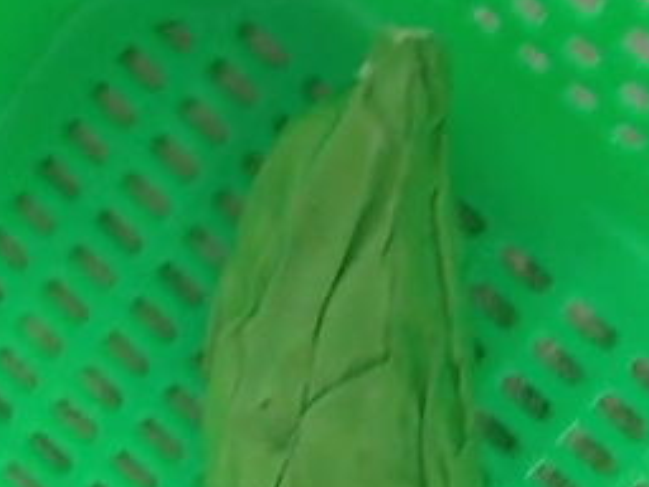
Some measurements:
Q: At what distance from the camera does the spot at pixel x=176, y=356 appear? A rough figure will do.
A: The spot at pixel x=176, y=356 lies at roughly 14 cm from the camera.
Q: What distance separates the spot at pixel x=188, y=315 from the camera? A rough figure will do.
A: The spot at pixel x=188, y=315 lies at roughly 14 cm from the camera.
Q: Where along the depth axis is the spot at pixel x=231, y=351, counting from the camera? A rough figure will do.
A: Looking through the camera, the spot at pixel x=231, y=351 is about 11 cm away.
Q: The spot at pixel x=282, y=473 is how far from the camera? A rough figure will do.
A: Looking through the camera, the spot at pixel x=282, y=473 is about 11 cm away.
